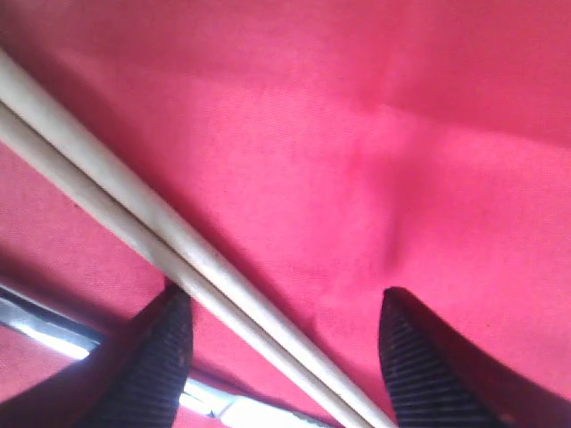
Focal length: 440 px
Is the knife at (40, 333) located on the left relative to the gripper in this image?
Yes.
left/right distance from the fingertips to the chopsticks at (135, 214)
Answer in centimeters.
Roughly 3.6 centimeters to the left.
